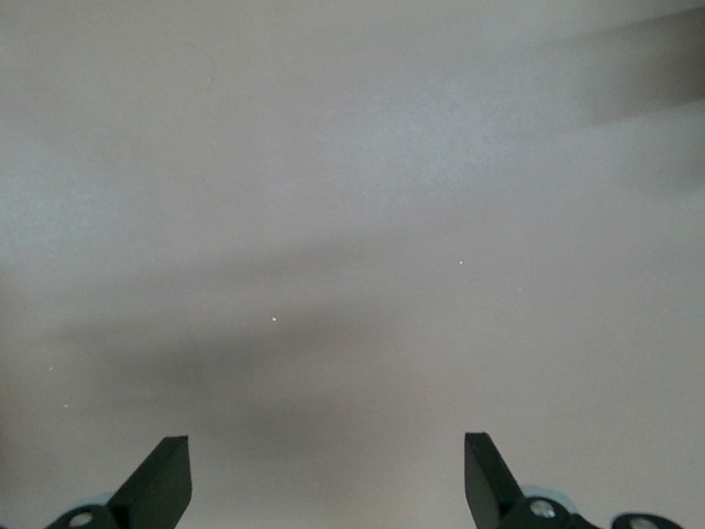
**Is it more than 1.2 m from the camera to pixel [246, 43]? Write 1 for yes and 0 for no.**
0

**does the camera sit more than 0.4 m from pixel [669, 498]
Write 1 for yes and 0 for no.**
1

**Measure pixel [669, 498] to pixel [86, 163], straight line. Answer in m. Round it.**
0.88

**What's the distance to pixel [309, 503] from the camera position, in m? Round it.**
0.64

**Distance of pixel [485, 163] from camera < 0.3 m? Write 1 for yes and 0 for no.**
0

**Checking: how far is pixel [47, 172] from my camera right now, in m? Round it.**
0.58

